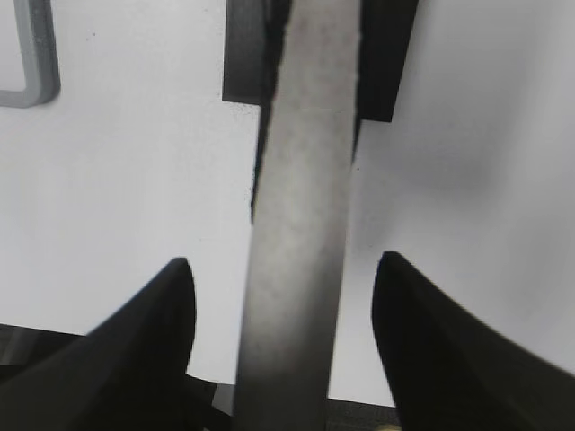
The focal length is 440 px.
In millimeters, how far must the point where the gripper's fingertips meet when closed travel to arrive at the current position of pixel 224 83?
113

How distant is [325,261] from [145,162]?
6.55 inches

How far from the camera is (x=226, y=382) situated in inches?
11.29

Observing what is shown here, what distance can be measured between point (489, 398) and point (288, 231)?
3.8 centimetres

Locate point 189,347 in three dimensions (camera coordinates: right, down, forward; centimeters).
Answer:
(-2.6, 3.8, 11.4)

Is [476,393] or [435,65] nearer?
[476,393]

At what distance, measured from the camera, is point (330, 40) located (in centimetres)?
6.6

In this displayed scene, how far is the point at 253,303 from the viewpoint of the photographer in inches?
3.19

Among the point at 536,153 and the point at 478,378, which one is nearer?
the point at 478,378

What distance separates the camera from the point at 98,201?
0.233m

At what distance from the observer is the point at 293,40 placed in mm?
66

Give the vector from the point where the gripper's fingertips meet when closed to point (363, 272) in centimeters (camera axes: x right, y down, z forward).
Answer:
(4.2, 1.5, 12.2)

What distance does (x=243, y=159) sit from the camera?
0.716ft

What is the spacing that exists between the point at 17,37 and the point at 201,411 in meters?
0.363

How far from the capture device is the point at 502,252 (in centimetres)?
23.3

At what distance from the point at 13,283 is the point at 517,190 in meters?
0.281

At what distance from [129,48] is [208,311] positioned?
0.491ft

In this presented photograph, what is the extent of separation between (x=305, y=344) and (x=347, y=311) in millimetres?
179

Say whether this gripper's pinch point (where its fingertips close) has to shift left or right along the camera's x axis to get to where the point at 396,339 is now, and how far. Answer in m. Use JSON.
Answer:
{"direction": "right", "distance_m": 0.026}

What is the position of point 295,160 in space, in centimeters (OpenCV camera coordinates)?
(0.1, -0.6, 7.2)

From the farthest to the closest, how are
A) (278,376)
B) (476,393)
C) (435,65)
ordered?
1. (435,65)
2. (278,376)
3. (476,393)

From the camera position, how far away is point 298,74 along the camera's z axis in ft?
0.221

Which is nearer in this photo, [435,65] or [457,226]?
[435,65]

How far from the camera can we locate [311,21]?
0.214 ft

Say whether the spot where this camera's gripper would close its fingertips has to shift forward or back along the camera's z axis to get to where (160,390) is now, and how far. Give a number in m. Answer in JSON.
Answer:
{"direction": "back", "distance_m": 0.029}

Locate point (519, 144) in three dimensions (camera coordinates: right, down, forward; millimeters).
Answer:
(107, -25, 206)

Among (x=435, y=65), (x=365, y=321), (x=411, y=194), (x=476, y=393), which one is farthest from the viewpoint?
(x=365, y=321)
